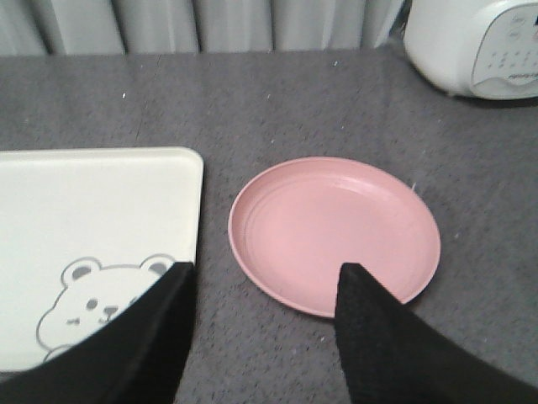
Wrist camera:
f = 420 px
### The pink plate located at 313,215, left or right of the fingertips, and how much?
right: 2.0 in

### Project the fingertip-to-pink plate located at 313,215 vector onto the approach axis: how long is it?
roughly 11.6 in

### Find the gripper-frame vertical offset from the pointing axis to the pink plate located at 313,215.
down: 4.4 in

